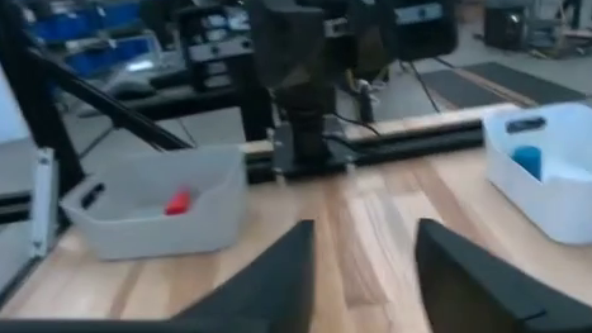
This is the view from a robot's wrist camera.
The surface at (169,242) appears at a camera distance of 49.3 centimeters.
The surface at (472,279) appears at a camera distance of 6.9 centimeters.
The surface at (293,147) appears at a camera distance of 64.6 centimeters.
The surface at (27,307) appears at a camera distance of 45.6 centimeters.
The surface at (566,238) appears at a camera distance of 39.7 centimeters.
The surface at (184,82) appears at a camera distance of 108.1 centimeters.
